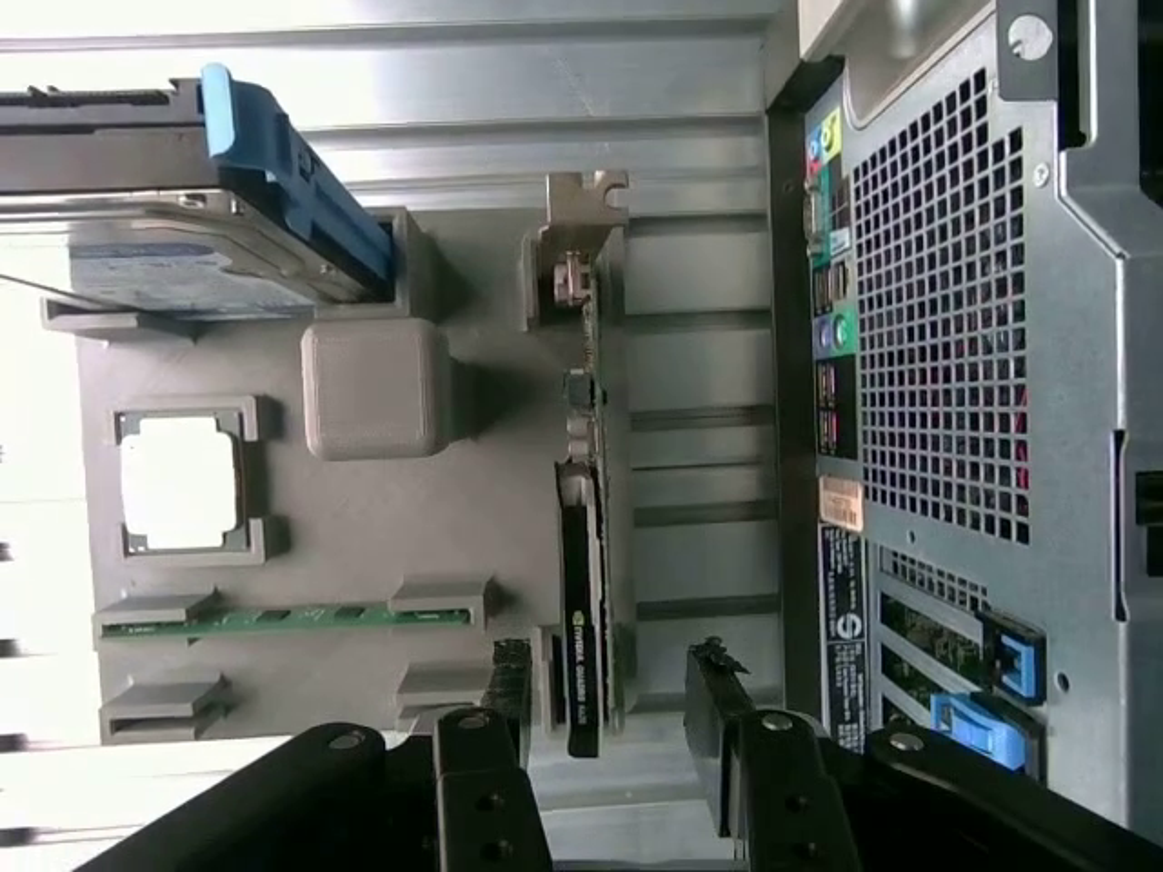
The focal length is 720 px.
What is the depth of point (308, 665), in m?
0.290
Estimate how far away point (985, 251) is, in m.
0.168
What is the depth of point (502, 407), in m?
0.289
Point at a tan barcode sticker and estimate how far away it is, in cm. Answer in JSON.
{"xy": [842, 498], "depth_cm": 25.9}
